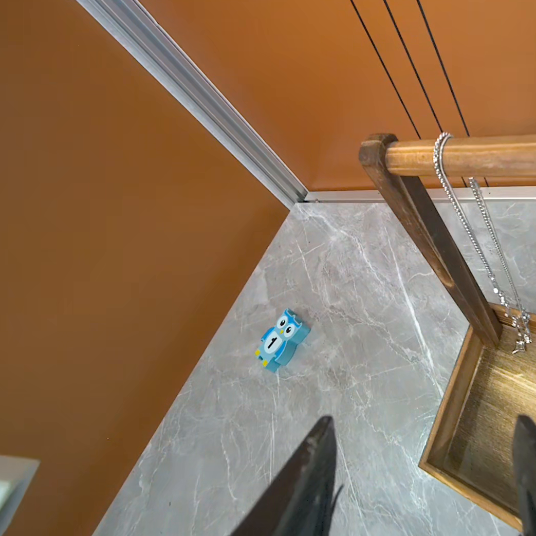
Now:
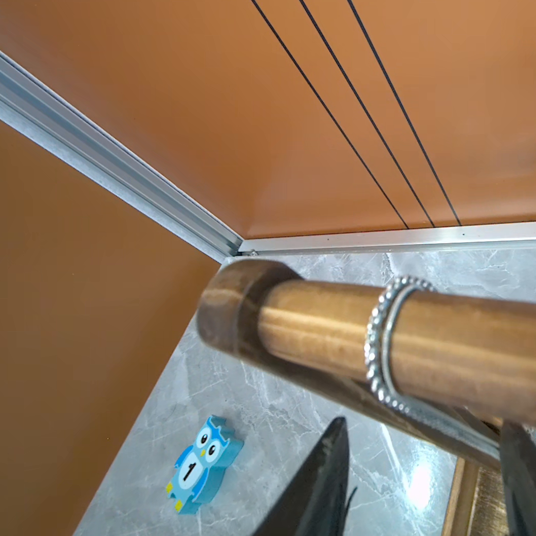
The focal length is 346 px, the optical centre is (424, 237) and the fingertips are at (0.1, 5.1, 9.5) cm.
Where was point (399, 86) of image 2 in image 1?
[448, 67]
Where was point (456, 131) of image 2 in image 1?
[488, 105]
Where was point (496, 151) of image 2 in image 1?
[519, 123]
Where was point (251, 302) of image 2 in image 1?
[383, 145]
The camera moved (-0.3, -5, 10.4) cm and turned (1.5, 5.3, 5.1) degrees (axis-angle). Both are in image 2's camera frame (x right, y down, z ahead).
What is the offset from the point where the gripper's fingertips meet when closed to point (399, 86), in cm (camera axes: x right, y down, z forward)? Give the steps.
Same point in image 1: (448, 67)
Lens distortion: small
Without the rotation = (448, 67) rotated by (-1.5, -5.3, -5.1) degrees = (401, 78)
Disparity in y = 78 - 86 = -8 px, too small to triangulate
Estimated depth ≈ 28.9 cm
Right of the camera ≈ -2.1 cm
Down from the camera ≈ -11.8 cm
Offset = (right, down, depth) - fingertips = (-2.1, -11.8, 28.9) - (0.1, 5.1, 9.5) = (-2.2, -16.9, 19.4) cm
If I closed now, would that point be between the fingertips? no
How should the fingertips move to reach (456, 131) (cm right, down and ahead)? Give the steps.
Same point in image 1: (488, 105)
Lens distortion: small, but non-square pixels can throw off triangulation
Estimated depth ≈ 31.3 cm
Right of the camera ≈ 2.9 cm
Down from the camera ≈ -9.0 cm
Offset = (right, down, depth) - fingertips = (2.9, -9.0, 31.3) - (0.1, 5.1, 9.5) = (2.8, -14.1, 21.8) cm
If I closed now, would that point be between the fingertips? no
